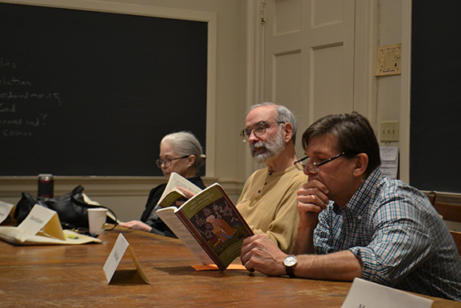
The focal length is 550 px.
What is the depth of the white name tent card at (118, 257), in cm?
152.6
